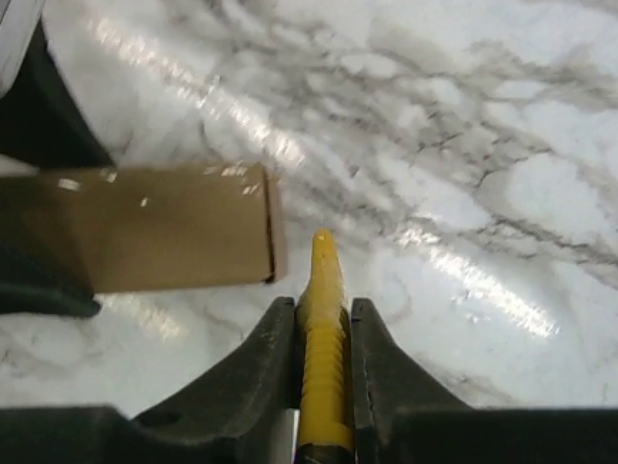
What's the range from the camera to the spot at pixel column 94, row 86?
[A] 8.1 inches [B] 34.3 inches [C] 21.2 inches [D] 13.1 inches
[D]
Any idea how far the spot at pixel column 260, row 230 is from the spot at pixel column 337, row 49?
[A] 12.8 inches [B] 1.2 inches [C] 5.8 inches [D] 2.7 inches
[C]
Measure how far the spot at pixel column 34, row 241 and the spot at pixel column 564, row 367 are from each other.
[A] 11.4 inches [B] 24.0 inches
[A]
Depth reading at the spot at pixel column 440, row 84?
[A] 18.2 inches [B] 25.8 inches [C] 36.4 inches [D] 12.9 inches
[D]
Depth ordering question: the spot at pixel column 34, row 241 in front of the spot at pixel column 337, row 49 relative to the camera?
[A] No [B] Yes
[B]
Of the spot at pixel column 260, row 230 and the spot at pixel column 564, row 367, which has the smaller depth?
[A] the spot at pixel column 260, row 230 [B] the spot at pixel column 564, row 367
[A]
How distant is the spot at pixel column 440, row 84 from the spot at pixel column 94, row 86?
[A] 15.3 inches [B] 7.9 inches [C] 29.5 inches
[B]
